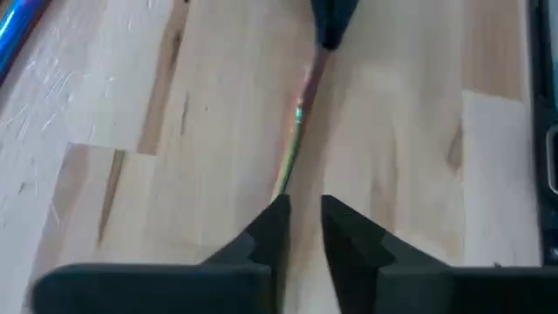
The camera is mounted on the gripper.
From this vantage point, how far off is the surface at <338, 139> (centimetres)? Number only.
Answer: 17.9
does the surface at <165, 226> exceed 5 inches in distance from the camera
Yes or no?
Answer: yes
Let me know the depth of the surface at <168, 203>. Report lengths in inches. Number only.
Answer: 6.2
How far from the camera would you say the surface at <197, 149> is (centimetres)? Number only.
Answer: 16.4
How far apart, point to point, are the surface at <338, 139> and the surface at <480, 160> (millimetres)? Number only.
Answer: 104
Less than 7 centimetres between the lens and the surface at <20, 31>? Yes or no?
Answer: no
